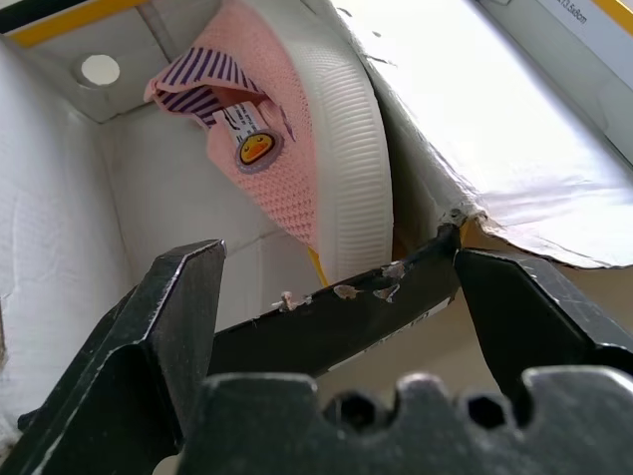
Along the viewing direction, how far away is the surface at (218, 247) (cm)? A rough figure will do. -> About 10 centimeters
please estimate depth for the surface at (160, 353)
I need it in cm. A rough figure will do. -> About 6 centimeters
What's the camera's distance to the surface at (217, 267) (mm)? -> About 97 millimeters
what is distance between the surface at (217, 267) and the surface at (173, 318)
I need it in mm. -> About 31 millimeters
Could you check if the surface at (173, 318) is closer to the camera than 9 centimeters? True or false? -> True
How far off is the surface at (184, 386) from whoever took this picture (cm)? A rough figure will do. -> About 7 centimeters
